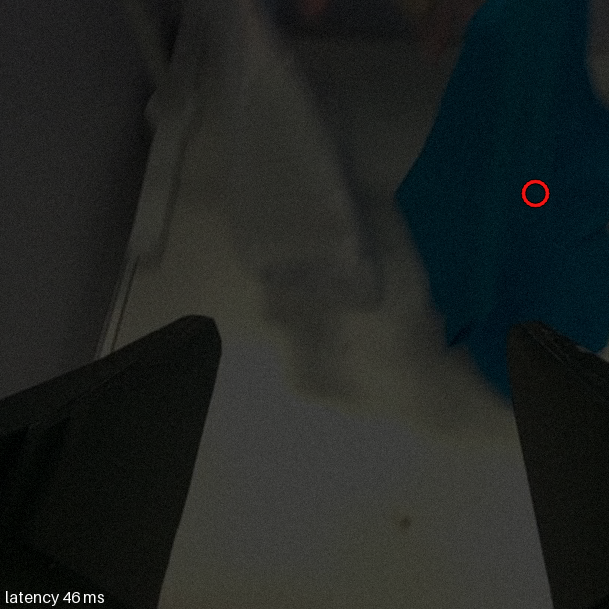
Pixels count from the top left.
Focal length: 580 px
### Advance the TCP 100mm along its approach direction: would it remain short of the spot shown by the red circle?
Yep

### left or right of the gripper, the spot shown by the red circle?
Right

